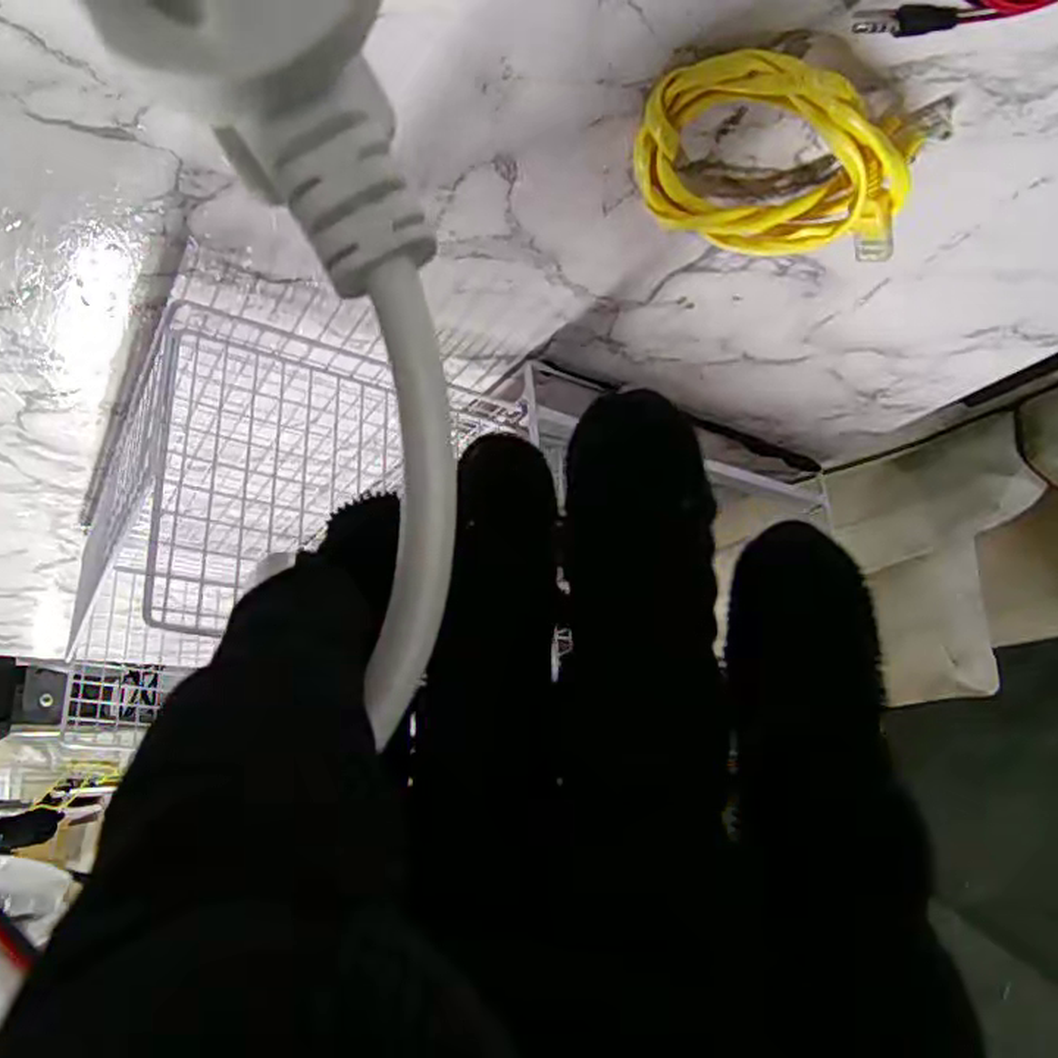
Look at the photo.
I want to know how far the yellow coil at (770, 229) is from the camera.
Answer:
314 mm.
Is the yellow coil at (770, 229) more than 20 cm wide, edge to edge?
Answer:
No.
